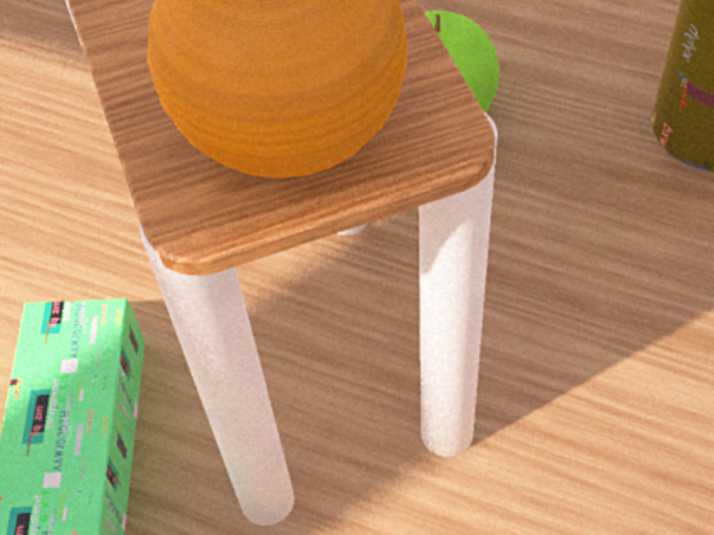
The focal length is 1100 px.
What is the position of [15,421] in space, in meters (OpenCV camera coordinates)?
(-0.141, 0.064, 0.460)

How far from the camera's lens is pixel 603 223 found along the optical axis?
0.548 meters

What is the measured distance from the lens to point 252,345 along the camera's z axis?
361 mm

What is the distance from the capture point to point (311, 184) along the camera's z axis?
312mm

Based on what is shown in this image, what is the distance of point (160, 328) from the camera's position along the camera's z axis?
20.74 inches

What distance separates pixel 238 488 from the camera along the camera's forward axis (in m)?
0.441

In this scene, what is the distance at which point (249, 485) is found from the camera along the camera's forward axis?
0.433 m

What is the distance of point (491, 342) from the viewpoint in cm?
51.3

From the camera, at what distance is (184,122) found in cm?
28.5

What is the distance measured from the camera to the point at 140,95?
33.5 cm
